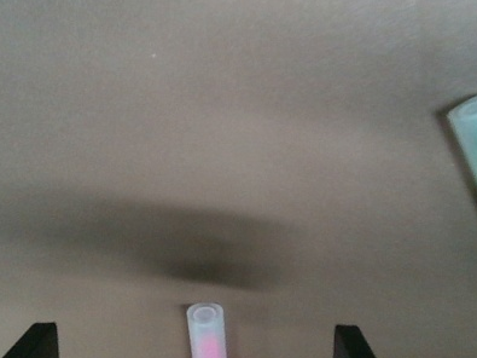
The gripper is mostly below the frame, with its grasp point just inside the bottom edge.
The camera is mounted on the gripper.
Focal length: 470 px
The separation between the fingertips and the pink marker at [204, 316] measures 37 millimeters.
